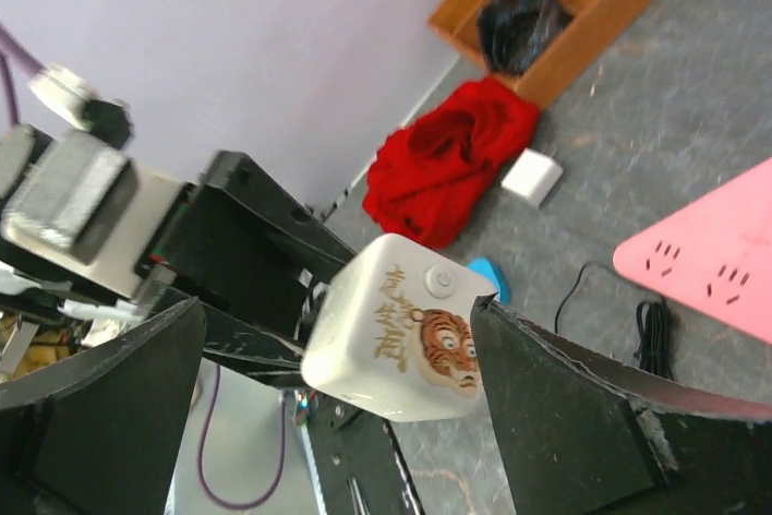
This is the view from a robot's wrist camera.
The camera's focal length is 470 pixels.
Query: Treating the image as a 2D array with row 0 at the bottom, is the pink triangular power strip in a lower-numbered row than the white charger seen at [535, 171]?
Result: Yes.
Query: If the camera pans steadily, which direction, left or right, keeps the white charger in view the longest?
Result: Right.
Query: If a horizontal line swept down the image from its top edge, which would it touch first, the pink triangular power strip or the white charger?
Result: The white charger.
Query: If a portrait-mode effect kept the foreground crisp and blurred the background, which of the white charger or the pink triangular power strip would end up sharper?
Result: The pink triangular power strip.
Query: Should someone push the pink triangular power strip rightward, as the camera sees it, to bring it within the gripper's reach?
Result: No.
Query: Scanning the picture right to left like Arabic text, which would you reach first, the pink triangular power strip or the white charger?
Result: The pink triangular power strip.
